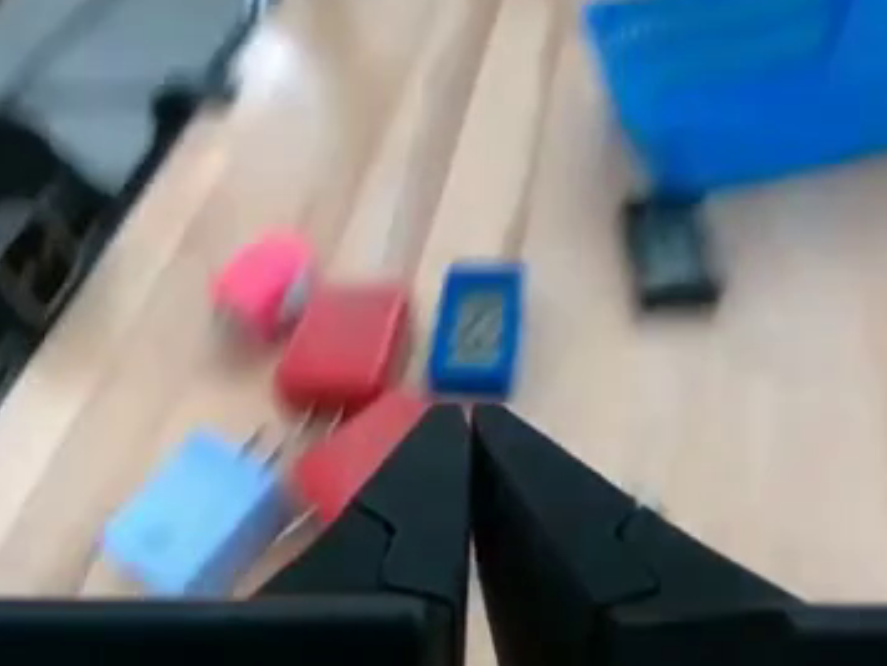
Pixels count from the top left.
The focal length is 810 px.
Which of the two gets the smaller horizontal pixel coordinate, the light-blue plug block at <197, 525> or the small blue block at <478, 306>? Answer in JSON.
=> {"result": "the light-blue plug block"}
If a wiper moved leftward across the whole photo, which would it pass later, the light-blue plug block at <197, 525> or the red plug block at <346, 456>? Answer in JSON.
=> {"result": "the light-blue plug block"}
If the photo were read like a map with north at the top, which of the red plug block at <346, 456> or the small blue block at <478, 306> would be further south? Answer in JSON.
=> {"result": "the red plug block"}
